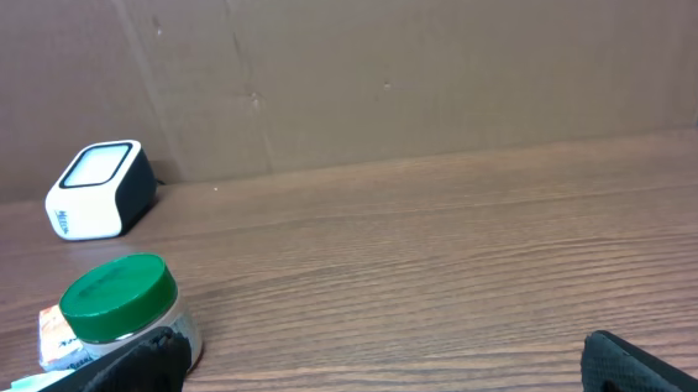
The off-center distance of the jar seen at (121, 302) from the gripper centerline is 17.6 centimeters left.
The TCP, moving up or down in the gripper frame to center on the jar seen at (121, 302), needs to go 9.4 centimeters down.
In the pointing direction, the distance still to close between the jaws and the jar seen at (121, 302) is 13.4 centimeters.
